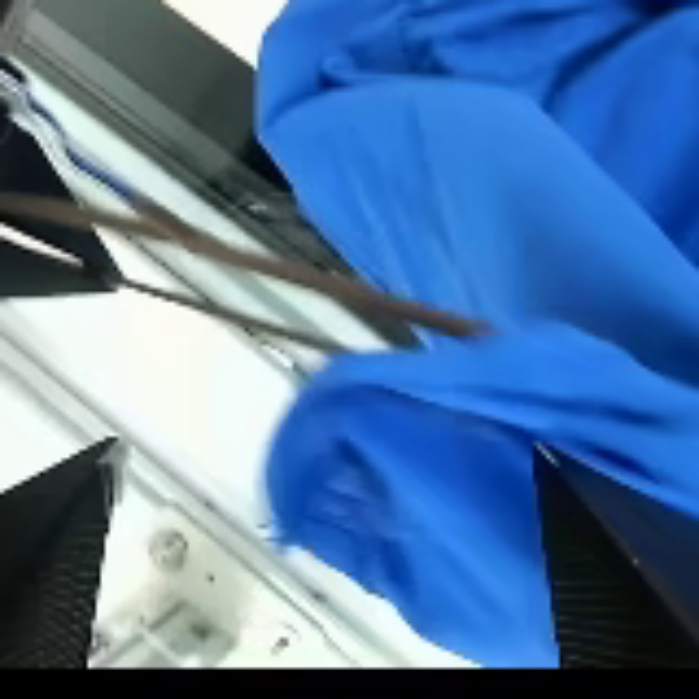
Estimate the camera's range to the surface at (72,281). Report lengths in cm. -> 32.9
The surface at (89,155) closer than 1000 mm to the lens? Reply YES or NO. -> YES
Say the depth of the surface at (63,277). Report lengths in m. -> 0.327
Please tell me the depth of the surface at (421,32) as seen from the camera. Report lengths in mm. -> 396
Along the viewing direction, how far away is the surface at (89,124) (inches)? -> 20.2
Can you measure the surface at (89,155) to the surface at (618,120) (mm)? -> 266
